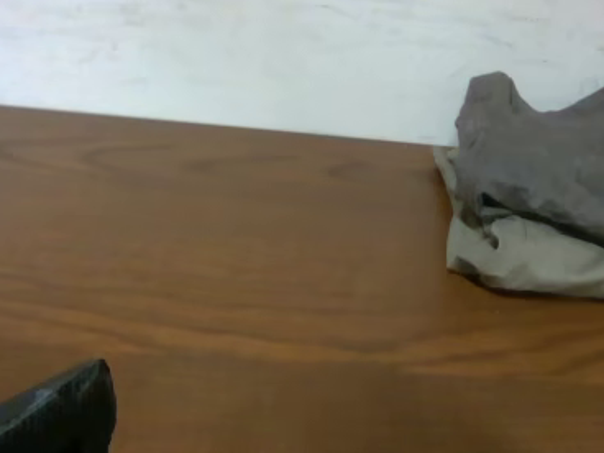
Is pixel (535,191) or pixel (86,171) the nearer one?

pixel (535,191)

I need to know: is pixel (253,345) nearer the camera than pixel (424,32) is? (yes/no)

yes

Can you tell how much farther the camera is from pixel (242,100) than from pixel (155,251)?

around 19.2 cm

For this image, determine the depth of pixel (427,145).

around 60.2 cm

